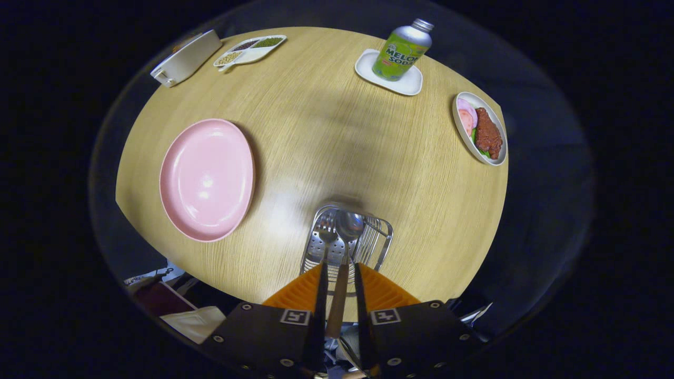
Distance from the point at 376,128 to the point at 340,82? (Unit: mm) No need to be exact. Format: JSON
=> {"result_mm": 117}
distance from camera to the point at 254,263? (Unit: mm) No need to be exact. Format: JSON
=> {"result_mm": 226}
distance from camera to the point at 268,125? (Unit: mm) No need to be exact. Format: JSON
=> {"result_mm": 223}
